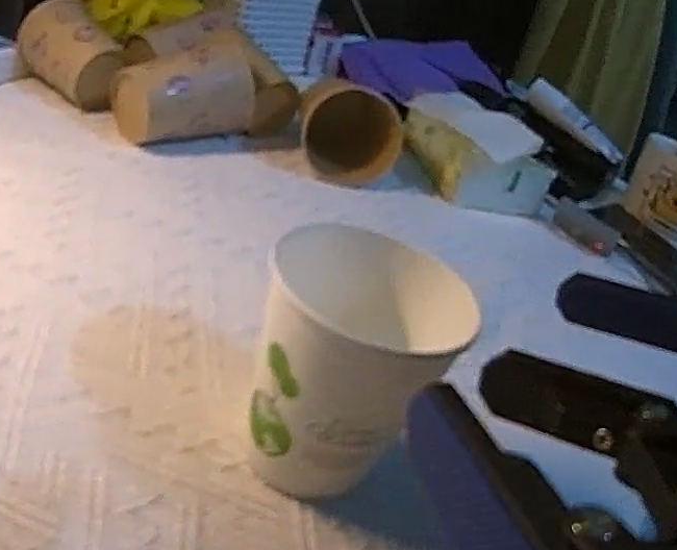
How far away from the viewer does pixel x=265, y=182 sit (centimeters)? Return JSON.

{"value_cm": 42.9}

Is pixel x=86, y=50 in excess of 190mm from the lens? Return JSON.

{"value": true}

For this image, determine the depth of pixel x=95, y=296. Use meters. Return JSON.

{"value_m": 0.277}

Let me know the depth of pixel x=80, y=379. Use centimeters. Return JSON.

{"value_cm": 23.2}

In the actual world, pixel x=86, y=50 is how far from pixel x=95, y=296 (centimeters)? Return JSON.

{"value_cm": 23.1}

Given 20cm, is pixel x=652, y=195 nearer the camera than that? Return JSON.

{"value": false}

